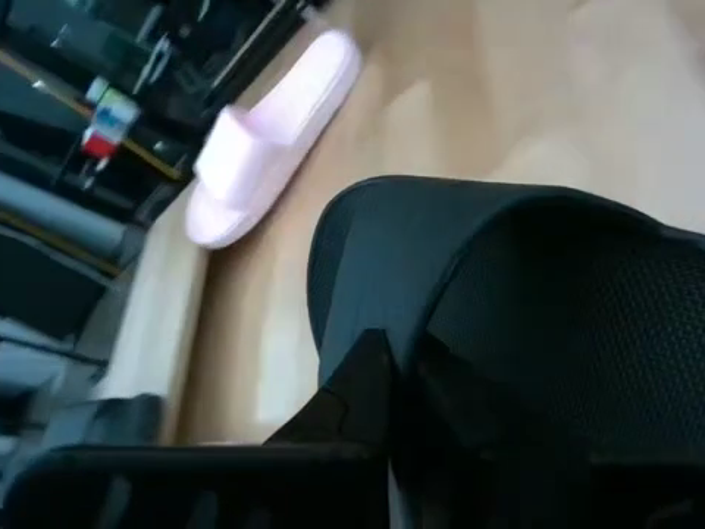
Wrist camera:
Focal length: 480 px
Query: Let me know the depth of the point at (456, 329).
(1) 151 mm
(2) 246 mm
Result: (1)
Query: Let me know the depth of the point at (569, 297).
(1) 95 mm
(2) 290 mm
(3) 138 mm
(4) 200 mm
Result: (3)
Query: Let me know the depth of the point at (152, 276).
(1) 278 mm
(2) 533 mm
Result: (2)
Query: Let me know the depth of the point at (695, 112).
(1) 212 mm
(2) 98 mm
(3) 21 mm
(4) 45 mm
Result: (1)
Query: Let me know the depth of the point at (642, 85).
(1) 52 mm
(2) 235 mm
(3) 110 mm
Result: (2)
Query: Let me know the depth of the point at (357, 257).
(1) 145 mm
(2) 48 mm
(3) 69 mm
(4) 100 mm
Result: (1)
